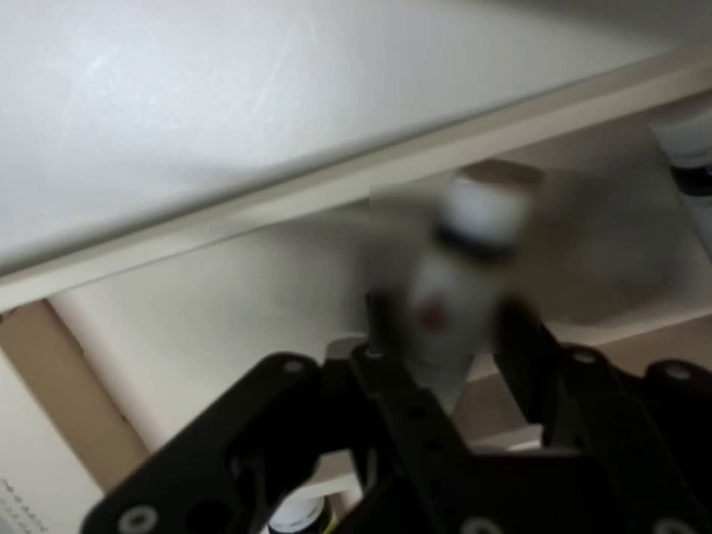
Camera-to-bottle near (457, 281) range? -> About 0.136 meters
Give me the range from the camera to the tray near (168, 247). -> About 0.136 meters
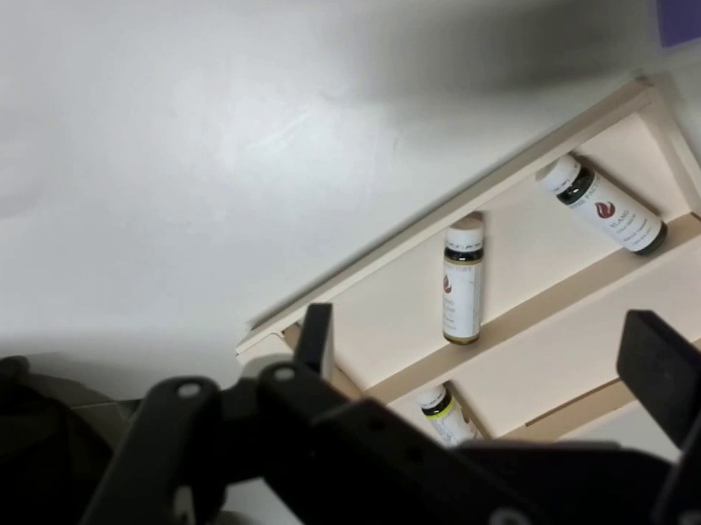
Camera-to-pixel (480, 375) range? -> About 0.369 meters
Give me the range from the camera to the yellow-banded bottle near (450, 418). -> About 0.363 meters
